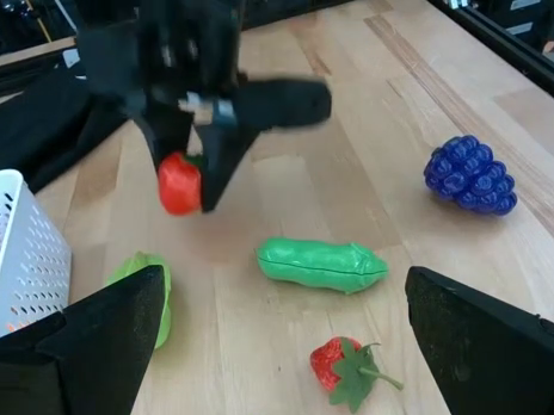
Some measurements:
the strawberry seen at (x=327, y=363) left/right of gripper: right
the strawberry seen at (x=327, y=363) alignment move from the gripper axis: 3 cm right; 9 cm down
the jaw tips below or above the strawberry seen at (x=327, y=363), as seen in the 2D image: above
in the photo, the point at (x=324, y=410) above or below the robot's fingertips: below
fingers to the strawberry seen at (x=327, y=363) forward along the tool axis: 7 cm
